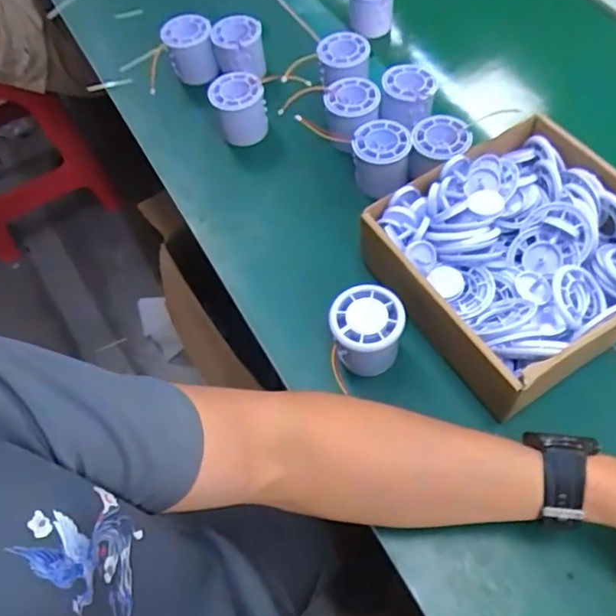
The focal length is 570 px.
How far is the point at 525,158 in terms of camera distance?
19.91 inches

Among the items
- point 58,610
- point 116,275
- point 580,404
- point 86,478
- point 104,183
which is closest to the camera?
point 58,610

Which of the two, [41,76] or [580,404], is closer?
[580,404]

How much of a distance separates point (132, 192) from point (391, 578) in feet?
3.20

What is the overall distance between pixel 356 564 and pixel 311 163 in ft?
2.12

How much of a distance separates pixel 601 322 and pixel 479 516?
166 millimetres

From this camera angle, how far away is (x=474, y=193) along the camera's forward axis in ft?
1.57

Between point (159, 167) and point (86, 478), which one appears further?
point (159, 167)

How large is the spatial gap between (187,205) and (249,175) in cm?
7.2

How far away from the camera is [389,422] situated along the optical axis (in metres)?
0.36

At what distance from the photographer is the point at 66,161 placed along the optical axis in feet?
4.34

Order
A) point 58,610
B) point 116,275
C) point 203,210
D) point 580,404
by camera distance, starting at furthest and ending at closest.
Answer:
point 116,275, point 203,210, point 580,404, point 58,610

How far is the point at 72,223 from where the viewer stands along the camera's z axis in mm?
1419

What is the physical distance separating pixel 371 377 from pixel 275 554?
263 mm

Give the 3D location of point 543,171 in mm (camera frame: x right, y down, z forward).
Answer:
(209, -121, 495)

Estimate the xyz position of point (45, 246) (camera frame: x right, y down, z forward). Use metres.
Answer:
(-0.654, -0.152, 1.456)

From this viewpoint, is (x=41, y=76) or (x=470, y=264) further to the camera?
(x=41, y=76)

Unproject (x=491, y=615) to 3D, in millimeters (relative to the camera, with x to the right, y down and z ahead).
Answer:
(125, 209, 376)

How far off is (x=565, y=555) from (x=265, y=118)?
49.2 cm

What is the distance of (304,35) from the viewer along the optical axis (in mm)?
783

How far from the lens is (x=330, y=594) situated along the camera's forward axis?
912 mm

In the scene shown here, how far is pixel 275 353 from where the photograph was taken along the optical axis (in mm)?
512

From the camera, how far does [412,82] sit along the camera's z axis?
0.56 metres
